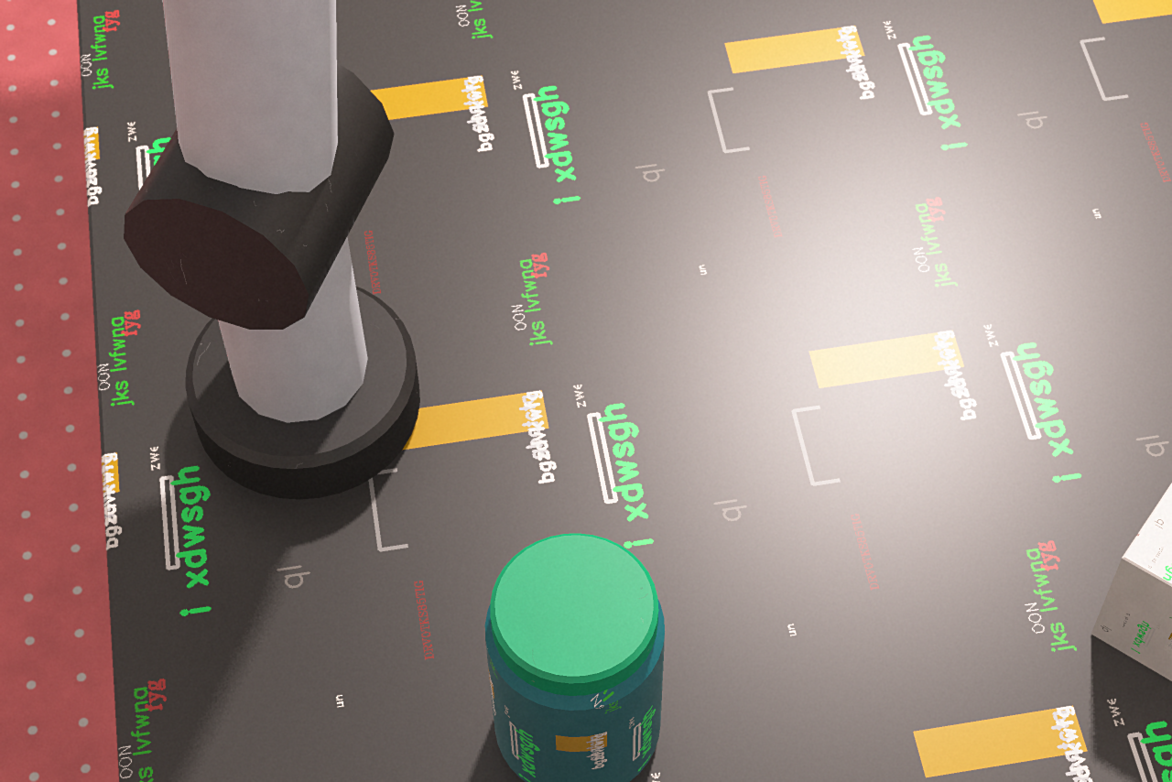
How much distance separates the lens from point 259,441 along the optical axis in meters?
0.976

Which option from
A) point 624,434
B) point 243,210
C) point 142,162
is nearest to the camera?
point 243,210

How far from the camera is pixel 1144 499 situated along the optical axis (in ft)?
3.267

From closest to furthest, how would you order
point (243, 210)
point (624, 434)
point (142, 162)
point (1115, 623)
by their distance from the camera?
1. point (243, 210)
2. point (1115, 623)
3. point (624, 434)
4. point (142, 162)

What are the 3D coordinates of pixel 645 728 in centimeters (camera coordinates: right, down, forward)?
(2.5, 13.8, 88.7)

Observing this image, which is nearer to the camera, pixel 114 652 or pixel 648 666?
pixel 648 666

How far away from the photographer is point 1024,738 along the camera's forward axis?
93.1 cm

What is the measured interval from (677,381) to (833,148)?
0.165m

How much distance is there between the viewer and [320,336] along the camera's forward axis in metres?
0.935

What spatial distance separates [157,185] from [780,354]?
1.088 feet

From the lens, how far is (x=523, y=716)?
0.859 m

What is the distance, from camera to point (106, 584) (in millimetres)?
1986

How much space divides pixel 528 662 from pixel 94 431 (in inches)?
52.34

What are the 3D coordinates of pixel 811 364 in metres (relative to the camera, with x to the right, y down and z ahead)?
(0.108, -0.012, 1.038)

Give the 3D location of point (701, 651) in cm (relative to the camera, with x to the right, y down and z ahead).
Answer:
(5.1, 11.5, 95.5)

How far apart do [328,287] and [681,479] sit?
0.196m

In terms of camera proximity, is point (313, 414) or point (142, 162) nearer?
point (313, 414)

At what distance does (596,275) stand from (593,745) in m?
0.282

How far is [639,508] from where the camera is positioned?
0.995 meters

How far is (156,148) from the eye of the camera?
1.115 m

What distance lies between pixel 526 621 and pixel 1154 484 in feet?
1.087

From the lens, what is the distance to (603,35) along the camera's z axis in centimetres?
115.6
